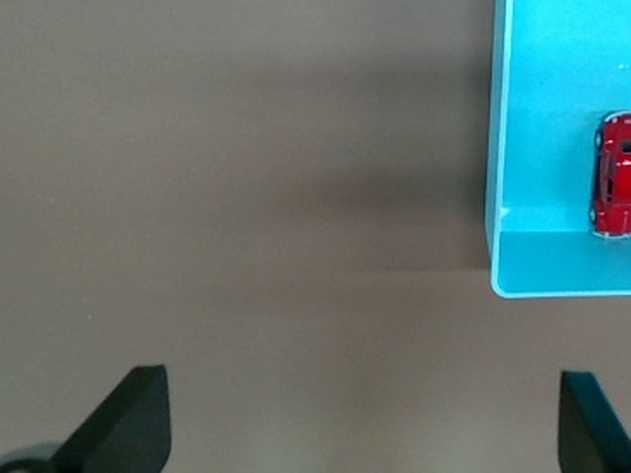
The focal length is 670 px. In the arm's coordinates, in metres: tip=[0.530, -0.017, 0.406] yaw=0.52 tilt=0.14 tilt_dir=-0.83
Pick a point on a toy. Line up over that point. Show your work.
Toy: at (624, 175)
Where the gripper would land: (380, 94)
Error right in the image ≈ 0.202 m
Error up in the image ≈ -0.065 m
Image right, in the arm's axes = (cos(yaw), sin(yaw)) = (cos(0.52), sin(0.52)) = (0.868, 0.497)
Image up, in the arm's axes = (-sin(yaw), cos(yaw)) = (-0.497, 0.868)
Move = error right · image right + error up · image up = 0.202 · (0.868, 0.497) + (-0.065) · (-0.497, 0.868) = (0.208, 0.044) m
New position = tip + move = (0.530, -0.017) + (0.208, 0.044) = (0.738, 0.027) m
Distance to move = √(0.208² + 0.044²) = 0.213 m
Lined up before the move (within 0.02 m)? 0.213 ≥ 0.02, so no
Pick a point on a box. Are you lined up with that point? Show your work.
Box: at (499, 76)
Where the gripper would land: (380, 94)
Error right in the image ≈ 0.088 m
Error up in the image ≈ 0.025 m
Image right, in the arm's axes = (cos(yaw), sin(yaw)) = (cos(0.52), sin(0.52)) = (0.868, 0.497)
Image up, in the arm's axes = (-sin(yaw), cos(yaw)) = (-0.497, 0.868)
Move = error right · image right + error up · image up = 0.088 · (0.868, 0.497) + 0.025 · (-0.497, 0.868) = (0.064, 0.065) m
New position = tip + move = (0.530, -0.017) + (0.064, 0.065) = (0.594, 0.048) m
Distance to move = √(0.064² + 0.065²) = 0.091 m
Lined up (within 0.02 m)? 0.091 ≥ 0.02, so no
